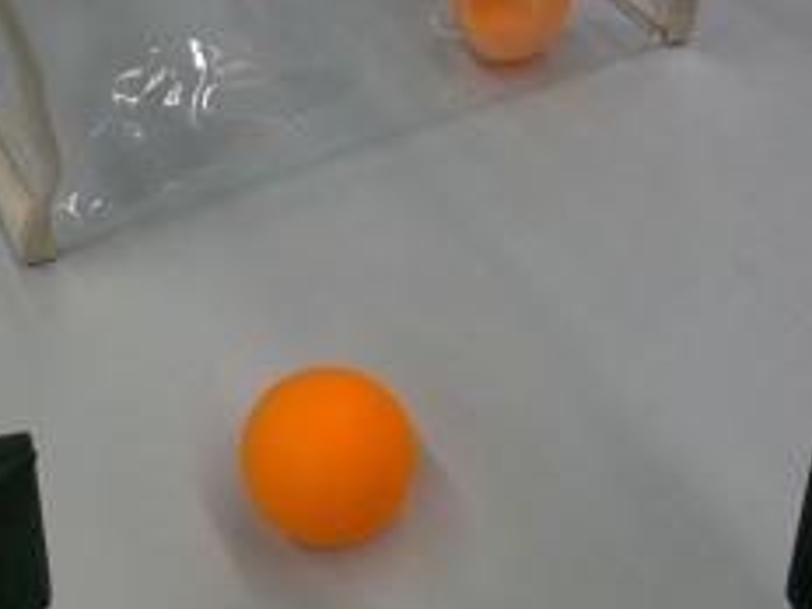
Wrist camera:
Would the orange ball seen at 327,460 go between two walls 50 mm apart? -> yep
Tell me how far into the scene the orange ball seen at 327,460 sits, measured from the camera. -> Depth: 156 mm.
